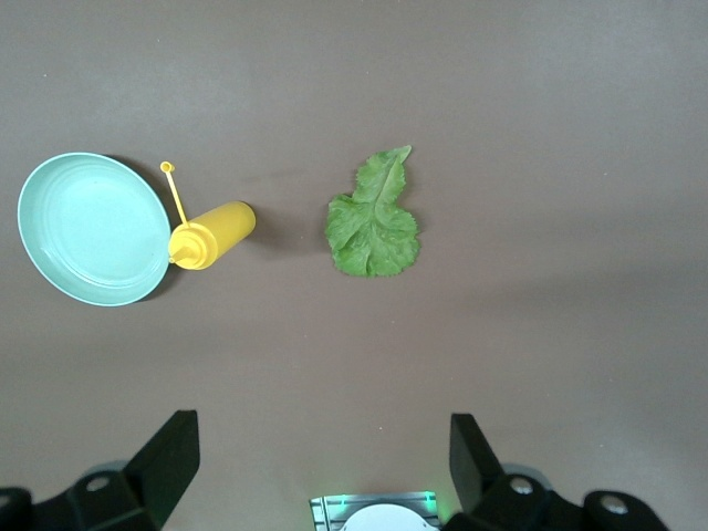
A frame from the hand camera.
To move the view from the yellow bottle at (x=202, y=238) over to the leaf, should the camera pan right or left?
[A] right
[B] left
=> A
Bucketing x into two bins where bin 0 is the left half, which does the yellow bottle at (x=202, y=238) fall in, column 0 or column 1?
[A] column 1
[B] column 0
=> B
